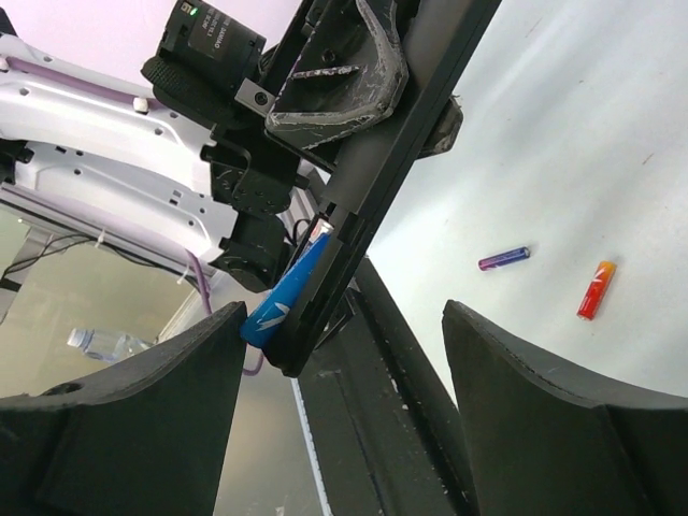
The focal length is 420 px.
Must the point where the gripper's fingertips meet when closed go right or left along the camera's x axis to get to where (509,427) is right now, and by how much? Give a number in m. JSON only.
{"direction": "right", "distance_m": 0.035}

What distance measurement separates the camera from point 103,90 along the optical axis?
30.2 centimetres

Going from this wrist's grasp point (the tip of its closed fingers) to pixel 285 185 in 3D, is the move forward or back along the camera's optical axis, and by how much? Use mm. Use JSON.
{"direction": "forward", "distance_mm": 168}

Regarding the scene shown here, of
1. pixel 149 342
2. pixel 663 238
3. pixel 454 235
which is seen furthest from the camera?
pixel 149 342

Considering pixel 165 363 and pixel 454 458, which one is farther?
pixel 454 458

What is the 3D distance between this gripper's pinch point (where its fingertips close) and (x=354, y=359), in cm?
31.3

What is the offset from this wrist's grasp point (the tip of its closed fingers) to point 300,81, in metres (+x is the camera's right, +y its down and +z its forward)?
(-0.019, -0.092, 0.026)

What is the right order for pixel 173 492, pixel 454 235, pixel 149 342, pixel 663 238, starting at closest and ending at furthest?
pixel 173 492 → pixel 663 238 → pixel 454 235 → pixel 149 342

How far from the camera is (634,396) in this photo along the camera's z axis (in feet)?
0.214

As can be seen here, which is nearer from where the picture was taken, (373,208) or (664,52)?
(373,208)

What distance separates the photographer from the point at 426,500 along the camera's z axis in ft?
1.056

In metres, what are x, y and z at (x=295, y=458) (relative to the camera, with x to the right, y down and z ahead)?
(-0.058, 0.215, 0.454)

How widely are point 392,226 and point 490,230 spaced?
5.51 inches

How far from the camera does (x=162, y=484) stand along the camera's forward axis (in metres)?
0.081

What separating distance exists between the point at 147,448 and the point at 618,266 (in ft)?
1.034

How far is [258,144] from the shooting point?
30.0 centimetres

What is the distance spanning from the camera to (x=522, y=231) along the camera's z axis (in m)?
0.363

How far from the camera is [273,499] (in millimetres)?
453

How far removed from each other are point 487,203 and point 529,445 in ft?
1.162

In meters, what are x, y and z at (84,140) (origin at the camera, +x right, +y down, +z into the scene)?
(-0.196, -0.089, 0.308)

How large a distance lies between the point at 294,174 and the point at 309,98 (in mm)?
144

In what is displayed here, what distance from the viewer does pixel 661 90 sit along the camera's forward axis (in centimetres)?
32.2

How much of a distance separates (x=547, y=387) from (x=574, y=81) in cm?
40.8

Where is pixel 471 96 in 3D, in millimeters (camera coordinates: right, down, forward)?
(145, -195, 496)

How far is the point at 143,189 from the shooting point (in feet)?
1.281

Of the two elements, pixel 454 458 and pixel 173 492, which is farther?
pixel 454 458

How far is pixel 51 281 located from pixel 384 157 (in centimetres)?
93.3
